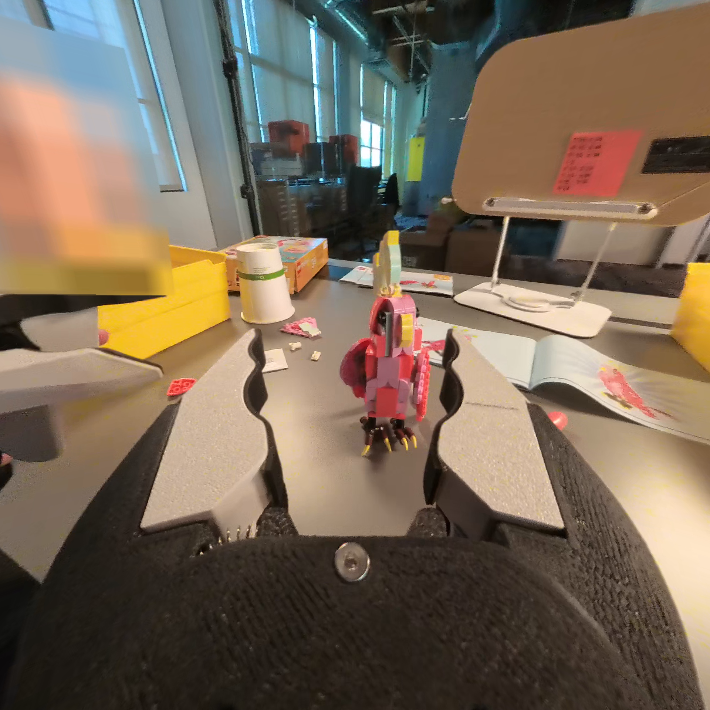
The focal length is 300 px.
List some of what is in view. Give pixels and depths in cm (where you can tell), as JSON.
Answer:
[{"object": "pink note", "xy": [595, 161], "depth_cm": 41.7}, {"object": "orange toy box", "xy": [303, 261], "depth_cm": 60.4}, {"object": "flat red brick", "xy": [180, 385]}, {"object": "yellow bin", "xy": [165, 307], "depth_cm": 38.7}, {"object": "green band", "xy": [255, 277]}, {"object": "small pink brick plate assembly", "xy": [301, 327], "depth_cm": 44.7}]

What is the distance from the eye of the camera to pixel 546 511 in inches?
2.41

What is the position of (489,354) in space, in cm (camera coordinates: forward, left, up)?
(39.2, -17.7, 0.0)

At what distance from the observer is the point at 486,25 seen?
15.097 ft

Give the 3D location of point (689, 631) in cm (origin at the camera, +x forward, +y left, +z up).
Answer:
(15.7, -17.6, -14.6)

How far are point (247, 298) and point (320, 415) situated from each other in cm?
26.0

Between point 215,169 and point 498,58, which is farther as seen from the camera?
point 215,169

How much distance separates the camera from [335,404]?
312 millimetres

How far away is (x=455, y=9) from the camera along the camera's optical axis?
4.340m

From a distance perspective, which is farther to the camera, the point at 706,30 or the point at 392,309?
the point at 706,30

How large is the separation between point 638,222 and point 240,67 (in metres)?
4.697

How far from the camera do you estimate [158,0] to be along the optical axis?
254.4cm

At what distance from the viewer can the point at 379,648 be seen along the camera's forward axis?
41 mm

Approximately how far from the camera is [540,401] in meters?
0.315

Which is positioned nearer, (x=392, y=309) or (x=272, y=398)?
(x=392, y=309)

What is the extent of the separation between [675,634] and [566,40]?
65.1 centimetres

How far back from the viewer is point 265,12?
3632 millimetres

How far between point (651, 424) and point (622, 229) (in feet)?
13.696
